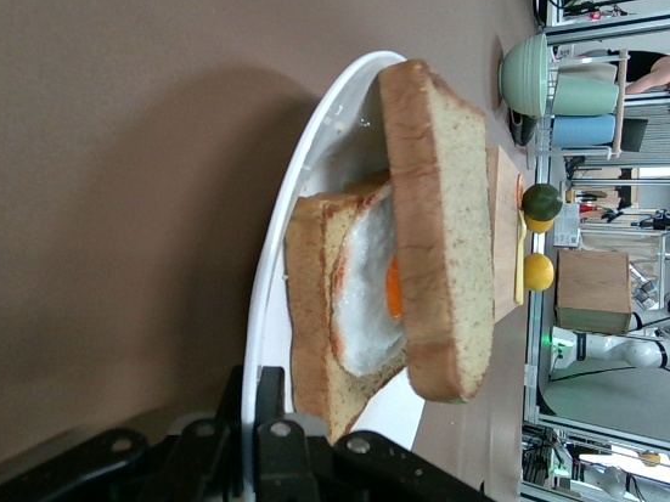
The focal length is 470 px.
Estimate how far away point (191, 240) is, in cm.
15.5
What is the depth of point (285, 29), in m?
0.200
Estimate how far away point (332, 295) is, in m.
0.166
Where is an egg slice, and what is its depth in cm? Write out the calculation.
Position in the image: (369, 338)
Edges: (357, 217), (370, 372)
Span in the image = sqrt((370 - 357)^2 + (372 - 217)^2) = 156 px
Physical span: about 6.2 cm
Distance from the camera = focal length * physical span / span in the image = 470 * 6.2 / 156 = 18.7 cm
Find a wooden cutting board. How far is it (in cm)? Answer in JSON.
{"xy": [504, 173], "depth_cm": 64.6}
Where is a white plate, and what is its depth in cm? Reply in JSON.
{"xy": [342, 146], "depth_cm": 19.6}
